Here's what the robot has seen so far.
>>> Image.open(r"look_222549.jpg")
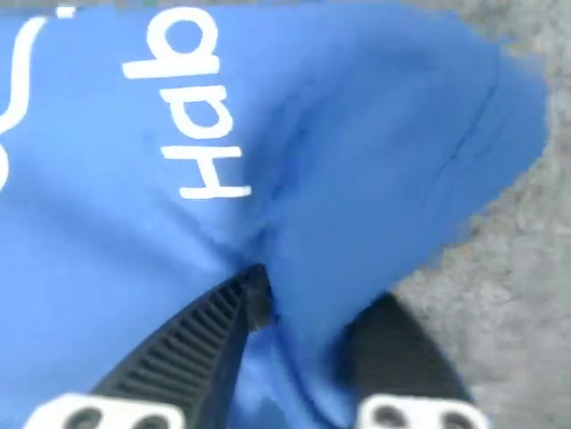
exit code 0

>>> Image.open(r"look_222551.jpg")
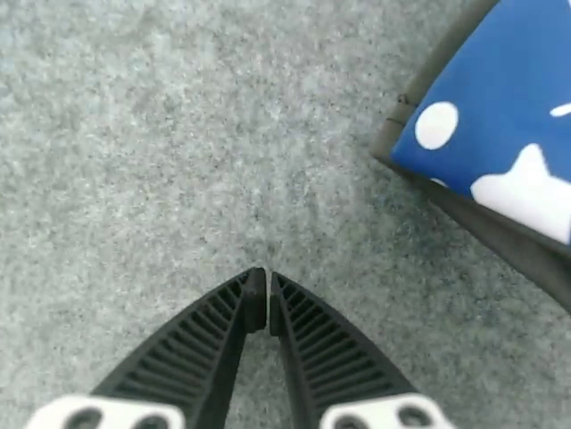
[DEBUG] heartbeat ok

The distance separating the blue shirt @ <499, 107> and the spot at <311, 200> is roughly 65 mm.
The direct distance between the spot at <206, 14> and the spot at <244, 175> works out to 61 mm.
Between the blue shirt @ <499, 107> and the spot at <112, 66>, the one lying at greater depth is the spot at <112, 66>.
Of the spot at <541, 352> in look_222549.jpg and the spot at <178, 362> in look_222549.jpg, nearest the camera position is the spot at <178, 362> in look_222549.jpg.
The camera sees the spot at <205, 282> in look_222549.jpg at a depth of 139 mm.
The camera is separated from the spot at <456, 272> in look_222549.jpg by 120 mm.
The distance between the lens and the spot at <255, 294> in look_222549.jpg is 118 mm.
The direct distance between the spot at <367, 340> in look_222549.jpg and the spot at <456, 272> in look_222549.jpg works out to 40 mm.
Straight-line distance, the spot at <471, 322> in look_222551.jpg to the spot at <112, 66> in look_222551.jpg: 154 mm.
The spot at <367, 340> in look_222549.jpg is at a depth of 97 mm.
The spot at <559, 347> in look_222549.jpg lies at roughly 127 mm from the camera.
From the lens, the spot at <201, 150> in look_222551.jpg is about 142 mm away.
